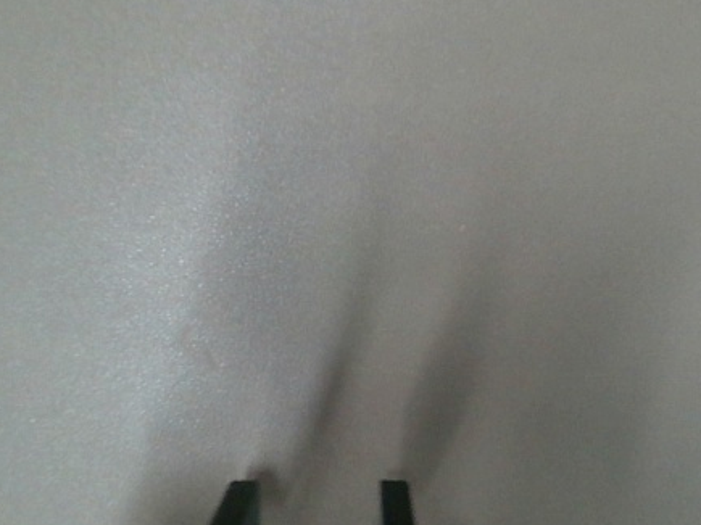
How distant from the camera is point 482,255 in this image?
0.162m

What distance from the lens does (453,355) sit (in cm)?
16.0

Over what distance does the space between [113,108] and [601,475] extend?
0.515ft

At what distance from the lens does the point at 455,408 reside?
0.521ft

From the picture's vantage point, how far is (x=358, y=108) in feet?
0.534

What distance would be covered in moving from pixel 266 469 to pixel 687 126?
0.468 feet

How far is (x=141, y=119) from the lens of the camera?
0.525ft

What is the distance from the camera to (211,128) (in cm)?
16.1

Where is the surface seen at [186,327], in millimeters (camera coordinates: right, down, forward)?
(-41, 16, 157)

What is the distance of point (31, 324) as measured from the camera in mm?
155

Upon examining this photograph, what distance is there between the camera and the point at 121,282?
15.7 cm

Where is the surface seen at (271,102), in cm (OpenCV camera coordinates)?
(-2.0, -4.1, 16.2)

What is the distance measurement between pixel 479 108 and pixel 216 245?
77 millimetres

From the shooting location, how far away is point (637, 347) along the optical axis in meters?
0.162

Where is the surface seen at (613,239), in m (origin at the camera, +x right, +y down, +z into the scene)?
(0.069, -0.006, 0.163)

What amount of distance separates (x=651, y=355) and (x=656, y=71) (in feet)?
0.249

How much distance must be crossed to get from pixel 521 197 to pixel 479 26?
47mm

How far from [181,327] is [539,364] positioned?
0.092 meters
